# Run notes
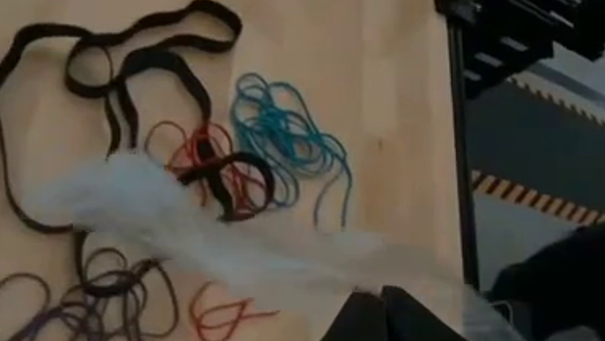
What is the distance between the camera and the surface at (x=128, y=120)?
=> 38.4 cm
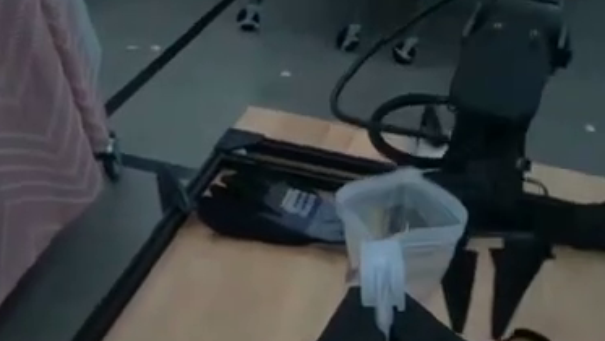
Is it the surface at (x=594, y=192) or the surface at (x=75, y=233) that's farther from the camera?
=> The surface at (x=75, y=233)
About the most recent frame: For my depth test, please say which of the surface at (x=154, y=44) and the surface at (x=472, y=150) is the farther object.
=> The surface at (x=154, y=44)
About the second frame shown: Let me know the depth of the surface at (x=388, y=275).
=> 9.9 cm
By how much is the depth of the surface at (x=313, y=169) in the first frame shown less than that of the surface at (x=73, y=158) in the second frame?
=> 96.5 cm
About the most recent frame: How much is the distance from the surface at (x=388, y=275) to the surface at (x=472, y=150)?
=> 29.8 cm
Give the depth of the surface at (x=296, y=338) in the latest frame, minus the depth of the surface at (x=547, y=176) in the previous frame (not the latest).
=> -119.7 cm
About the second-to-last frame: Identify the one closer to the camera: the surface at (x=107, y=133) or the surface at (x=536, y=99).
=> The surface at (x=107, y=133)
